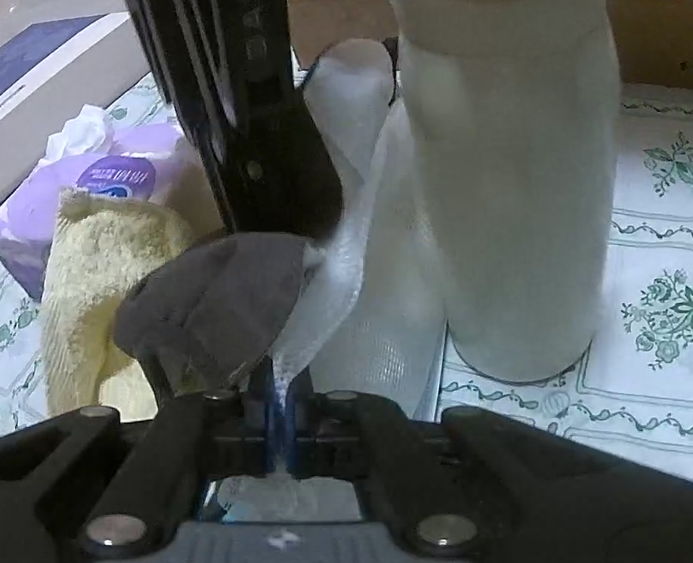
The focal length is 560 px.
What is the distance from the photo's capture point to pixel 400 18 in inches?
5.29

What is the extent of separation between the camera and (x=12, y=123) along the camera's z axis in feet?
1.306

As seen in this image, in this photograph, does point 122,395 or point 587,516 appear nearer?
point 587,516

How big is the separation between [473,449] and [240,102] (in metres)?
0.106

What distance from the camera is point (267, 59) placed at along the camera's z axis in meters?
0.139

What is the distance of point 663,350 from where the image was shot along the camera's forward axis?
8.28 inches

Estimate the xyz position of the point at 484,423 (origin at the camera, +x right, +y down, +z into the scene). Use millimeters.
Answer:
(24, 25, 94)

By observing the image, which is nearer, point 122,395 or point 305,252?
point 305,252

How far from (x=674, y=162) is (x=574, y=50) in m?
0.191

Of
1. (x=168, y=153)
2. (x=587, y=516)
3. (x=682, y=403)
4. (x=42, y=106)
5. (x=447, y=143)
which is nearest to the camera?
(x=587, y=516)

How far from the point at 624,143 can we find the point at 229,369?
259 millimetres

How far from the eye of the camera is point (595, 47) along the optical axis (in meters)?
0.125

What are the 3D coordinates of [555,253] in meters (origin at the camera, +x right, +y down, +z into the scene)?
(0.066, -0.008, 0.169)

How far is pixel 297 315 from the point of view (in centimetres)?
14.8

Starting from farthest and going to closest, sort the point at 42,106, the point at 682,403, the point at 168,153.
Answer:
the point at 42,106 > the point at 168,153 > the point at 682,403

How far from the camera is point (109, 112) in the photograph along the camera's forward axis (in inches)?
17.91

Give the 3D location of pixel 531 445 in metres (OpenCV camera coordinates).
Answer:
(0.030, 0.027, 0.085)

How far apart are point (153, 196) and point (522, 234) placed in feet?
0.540

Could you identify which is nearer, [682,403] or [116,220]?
[682,403]

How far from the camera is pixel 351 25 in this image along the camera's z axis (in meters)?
0.366

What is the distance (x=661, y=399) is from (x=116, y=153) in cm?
28.0

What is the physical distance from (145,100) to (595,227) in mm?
404

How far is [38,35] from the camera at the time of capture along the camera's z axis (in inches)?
20.74
